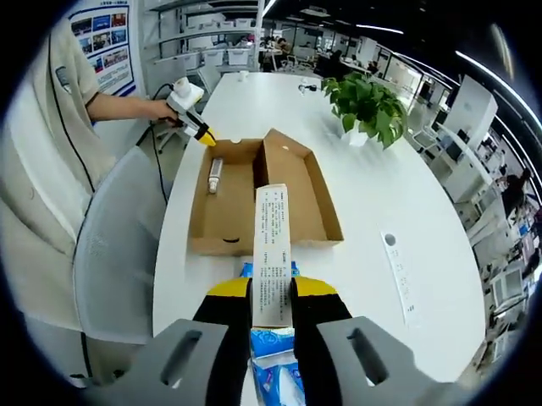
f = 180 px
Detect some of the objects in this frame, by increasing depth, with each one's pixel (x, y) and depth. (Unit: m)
blue plastic packet: [263, 342], 0.222 m
blue plastic packet: [247, 268], 0.302 m
white power strip: [400, 272], 0.352 m
open cardboard box: [222, 223], 0.402 m
white tube: [217, 163], 0.481 m
green potted plant: [363, 106], 0.500 m
gray mesh chair: [209, 75], 1.000 m

